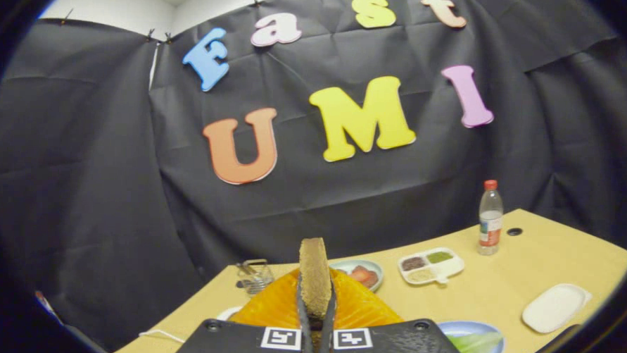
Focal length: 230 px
Estimate depth: the spot at pixel (393, 264). (Unit: metres) Return JSON. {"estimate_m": 0.585}
Is the table at (487, 293) nearer to the camera than the divided white tray at (431, 265), or the other way round? Return JSON. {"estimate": "table"}
Estimate how far from the lens the spot at pixel (383, 243) is. (Unit: metres) Return JSON. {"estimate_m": 0.818}
How much distance separates the camera from the spot at pixel (466, 303)? (Unit: metres) Return JSON. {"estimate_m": 0.303}
How far into the scene is the spot at pixel (371, 263), counting from the camera? (Unit: metres) Return JSON. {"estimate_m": 0.586}
